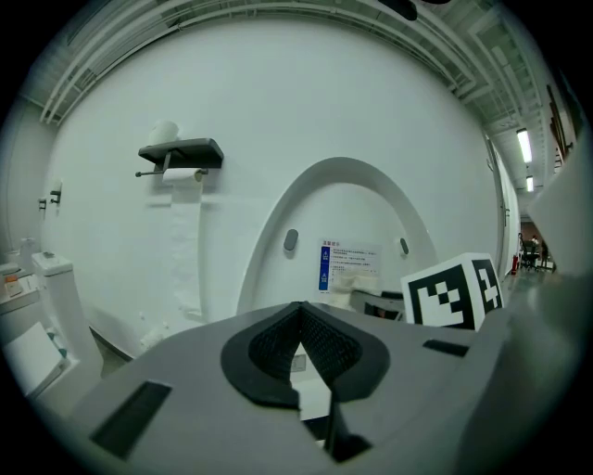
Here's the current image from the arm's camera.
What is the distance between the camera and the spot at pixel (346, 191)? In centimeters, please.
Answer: 28.6 cm
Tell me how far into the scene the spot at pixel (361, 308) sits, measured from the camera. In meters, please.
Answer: 0.179 m
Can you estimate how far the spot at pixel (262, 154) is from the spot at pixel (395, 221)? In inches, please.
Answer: 16.5 in
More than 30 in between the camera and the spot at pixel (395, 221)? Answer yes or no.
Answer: no
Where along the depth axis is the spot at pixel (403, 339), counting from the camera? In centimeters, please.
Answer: 5.3 cm
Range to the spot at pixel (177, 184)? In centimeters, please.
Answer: 29.3 cm
